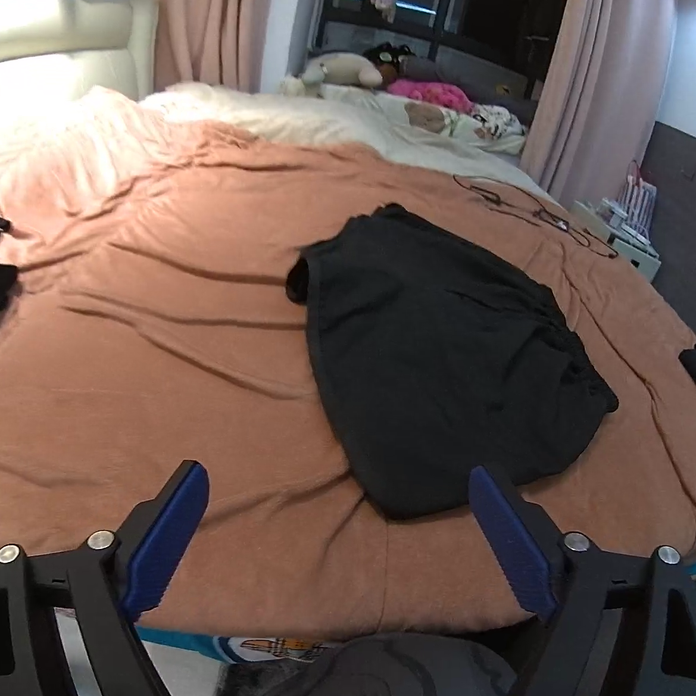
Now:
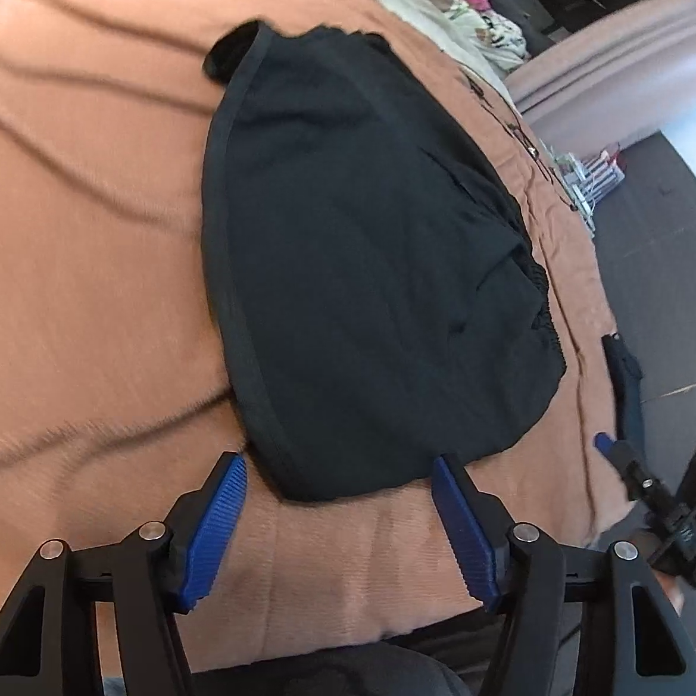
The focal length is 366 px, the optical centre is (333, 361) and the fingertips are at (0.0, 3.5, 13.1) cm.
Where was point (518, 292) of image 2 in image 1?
[544, 362]
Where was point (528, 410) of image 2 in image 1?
[571, 442]
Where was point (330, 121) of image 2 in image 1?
[377, 305]
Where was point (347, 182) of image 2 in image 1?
[397, 341]
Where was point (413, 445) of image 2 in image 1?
[466, 479]
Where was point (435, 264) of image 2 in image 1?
[464, 374]
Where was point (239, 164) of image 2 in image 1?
[330, 354]
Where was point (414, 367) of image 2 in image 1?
[457, 438]
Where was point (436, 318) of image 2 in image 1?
[470, 407]
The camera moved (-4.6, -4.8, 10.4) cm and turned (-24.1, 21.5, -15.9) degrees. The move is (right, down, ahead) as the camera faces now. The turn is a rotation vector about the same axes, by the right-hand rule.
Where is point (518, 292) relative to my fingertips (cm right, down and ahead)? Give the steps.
Same point in image 1: (544, 362)
Lens distortion: too large to triangulate
Depth by eye: about 23.1 cm
Right of the camera: about 13.0 cm
Down from the camera: about -4.9 cm
From the fingertips = (right, down, depth) - fingertips = (13.0, -4.9, 23.1) - (0.0, 3.5, 13.1) = (13.0, -8.4, 10.0) cm
Is that point where the fingertips would close? no
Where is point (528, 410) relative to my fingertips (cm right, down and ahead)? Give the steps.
Same point in image 1: (571, 442)
Lens distortion: too large to triangulate
Depth by eye: about 20.9 cm
Right of the camera: about 12.5 cm
Down from the camera: about 3.1 cm
From the fingertips = (right, down, depth) - fingertips = (12.5, 3.1, 20.9) - (0.0, 3.5, 13.1) = (12.5, -0.4, 7.8) cm
Is that point where the fingertips would close? no
